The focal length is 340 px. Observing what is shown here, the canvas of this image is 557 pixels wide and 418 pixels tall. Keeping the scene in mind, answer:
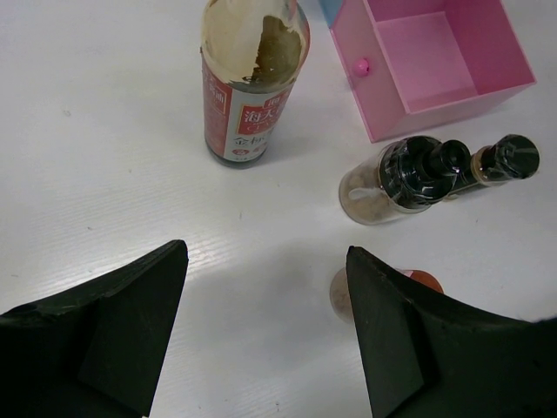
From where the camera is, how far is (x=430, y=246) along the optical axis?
1.244 ft

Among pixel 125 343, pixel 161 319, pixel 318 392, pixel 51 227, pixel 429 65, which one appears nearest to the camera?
pixel 125 343

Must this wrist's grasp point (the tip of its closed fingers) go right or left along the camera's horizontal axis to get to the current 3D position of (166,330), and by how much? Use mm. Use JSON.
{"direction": "left", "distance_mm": 35}

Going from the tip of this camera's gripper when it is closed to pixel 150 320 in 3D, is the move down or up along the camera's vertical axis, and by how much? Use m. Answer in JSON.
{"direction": "down", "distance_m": 0.018}

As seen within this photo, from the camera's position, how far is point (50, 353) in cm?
6.1

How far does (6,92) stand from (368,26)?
14.01 inches

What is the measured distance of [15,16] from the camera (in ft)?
1.099

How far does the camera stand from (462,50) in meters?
0.431

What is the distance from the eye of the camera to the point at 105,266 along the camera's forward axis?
31.0cm

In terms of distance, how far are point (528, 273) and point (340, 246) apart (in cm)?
23.6

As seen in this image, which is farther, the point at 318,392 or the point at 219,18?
the point at 318,392

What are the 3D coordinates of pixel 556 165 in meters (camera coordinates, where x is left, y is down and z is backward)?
(-0.359, -0.061, -0.436)

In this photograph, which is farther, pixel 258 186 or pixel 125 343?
pixel 258 186

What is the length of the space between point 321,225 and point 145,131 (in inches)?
7.95

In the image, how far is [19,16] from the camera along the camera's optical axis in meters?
0.336

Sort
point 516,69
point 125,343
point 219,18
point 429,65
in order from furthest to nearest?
point 429,65
point 516,69
point 219,18
point 125,343

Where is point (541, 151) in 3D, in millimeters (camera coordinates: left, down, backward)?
(-339, -79, -435)

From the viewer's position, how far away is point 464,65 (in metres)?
0.432

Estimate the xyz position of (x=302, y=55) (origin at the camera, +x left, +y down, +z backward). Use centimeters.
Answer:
(-1.4, -9.4, -20.3)

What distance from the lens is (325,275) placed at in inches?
13.77

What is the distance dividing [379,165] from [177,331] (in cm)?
23.3

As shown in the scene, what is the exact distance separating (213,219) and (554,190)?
425 millimetres

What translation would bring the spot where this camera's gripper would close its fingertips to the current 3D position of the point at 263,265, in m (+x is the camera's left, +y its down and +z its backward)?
(0.009, 0.036, -0.190)

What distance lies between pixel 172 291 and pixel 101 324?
52mm

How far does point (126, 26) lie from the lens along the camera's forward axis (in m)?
0.355

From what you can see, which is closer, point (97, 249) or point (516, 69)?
point (97, 249)

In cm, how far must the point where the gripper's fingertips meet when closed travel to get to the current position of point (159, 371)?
6.1
